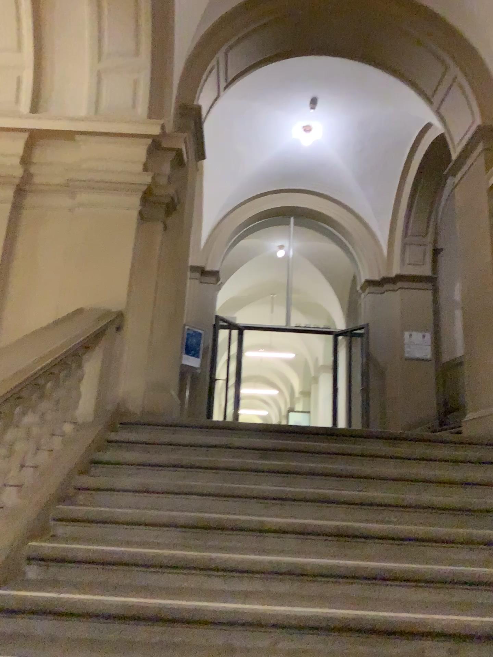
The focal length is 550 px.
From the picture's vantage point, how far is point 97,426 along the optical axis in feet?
13.2

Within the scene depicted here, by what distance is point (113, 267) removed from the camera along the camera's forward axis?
4.57 meters

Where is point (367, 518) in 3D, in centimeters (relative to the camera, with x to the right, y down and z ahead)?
(68, 110, 312)

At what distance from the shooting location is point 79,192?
186 inches

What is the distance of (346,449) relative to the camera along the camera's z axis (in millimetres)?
3959

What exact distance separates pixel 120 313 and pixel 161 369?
70 centimetres

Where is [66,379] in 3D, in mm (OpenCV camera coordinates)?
(-1172, 345, 3543)

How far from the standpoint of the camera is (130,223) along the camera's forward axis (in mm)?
4660

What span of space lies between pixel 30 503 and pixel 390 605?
1850mm

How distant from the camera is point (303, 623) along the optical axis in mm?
2350

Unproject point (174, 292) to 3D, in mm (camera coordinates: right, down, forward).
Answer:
(-667, -312, 4996)

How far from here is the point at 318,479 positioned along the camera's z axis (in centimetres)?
352

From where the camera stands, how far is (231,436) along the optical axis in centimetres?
412

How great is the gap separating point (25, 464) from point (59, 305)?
1923 millimetres

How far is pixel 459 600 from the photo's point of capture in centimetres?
247
